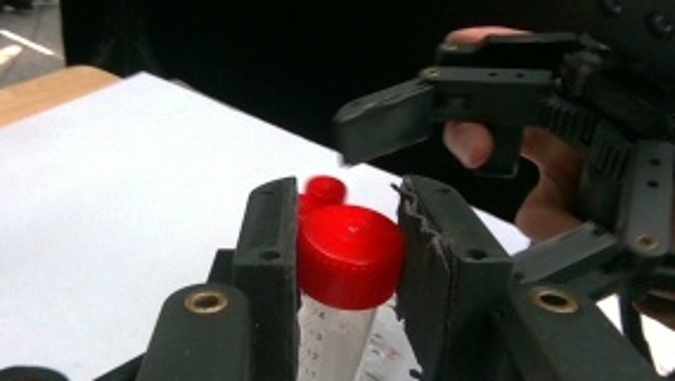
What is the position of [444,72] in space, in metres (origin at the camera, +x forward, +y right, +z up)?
(0.216, 0.043, 0.048)

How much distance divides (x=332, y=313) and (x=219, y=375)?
0.043 m

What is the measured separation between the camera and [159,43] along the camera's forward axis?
1.428 meters

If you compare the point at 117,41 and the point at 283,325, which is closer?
the point at 283,325

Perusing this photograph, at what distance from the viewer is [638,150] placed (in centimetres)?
17.0

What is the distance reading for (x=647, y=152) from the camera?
167 millimetres

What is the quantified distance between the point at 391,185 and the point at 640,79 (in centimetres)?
29.8

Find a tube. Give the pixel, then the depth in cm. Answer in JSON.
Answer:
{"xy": [332, 311], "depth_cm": 9.3}

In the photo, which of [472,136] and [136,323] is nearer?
[472,136]

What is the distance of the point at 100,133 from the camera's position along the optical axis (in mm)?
473

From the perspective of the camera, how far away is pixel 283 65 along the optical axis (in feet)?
3.932

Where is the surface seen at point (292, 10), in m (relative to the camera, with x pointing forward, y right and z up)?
(1.122, -0.100, 0.390)

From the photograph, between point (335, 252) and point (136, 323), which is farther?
point (136, 323)

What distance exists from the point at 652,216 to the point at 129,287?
29.7cm

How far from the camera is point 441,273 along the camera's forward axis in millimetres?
71

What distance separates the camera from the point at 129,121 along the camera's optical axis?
49.9 centimetres

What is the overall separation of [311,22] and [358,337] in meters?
1.084

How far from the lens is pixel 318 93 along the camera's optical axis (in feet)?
3.838
